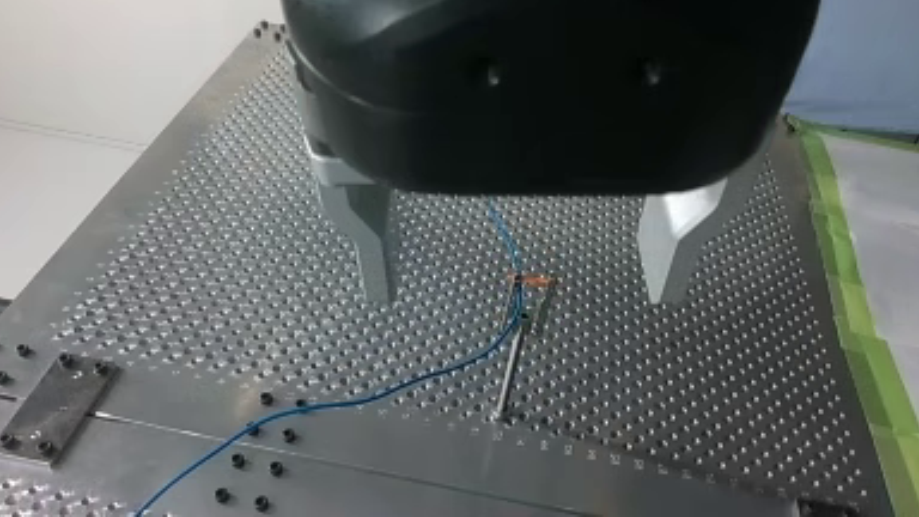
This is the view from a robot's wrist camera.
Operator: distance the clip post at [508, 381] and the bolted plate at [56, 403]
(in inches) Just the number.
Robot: 14.3
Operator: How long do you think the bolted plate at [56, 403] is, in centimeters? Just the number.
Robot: 9.4
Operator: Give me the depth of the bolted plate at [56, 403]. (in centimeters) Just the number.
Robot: 58.3
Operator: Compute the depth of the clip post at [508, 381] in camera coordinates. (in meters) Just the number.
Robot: 0.602
